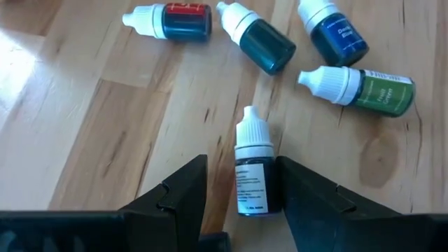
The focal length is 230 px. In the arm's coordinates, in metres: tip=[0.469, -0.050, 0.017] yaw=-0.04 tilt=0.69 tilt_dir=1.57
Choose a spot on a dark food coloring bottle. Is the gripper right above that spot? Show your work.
Dark food coloring bottle: pixel (253, 175)
Going straight down, the gripper lands at: (246, 167)
Gap right in the picture ≈ 0.002 m
Gap up in the picture ≈ -0.006 m
Picture right, in the arm's axes = (cos(yaw), sin(yaw)) = (cos(-0.04), sin(-0.04)) = (0.999, -0.040)
Picture up, in the arm's axes = (-sin(yaw), cos(yaw)) = (0.040, 0.999)
Move = gap right × picture right + gap up × picture up = 0.002 × (0.999, -0.040) + (-0.006) × (0.040, 0.999) = (0.002, -0.006) m
Target = tip + move = (0.469, -0.050) + (0.002, -0.006) = (0.471, -0.056) m
Length of the move = √(0.002² + (-0.006)²) = 0.006 m
Lined up (within 0.02 m)? 0.006 < 0.02, so yes
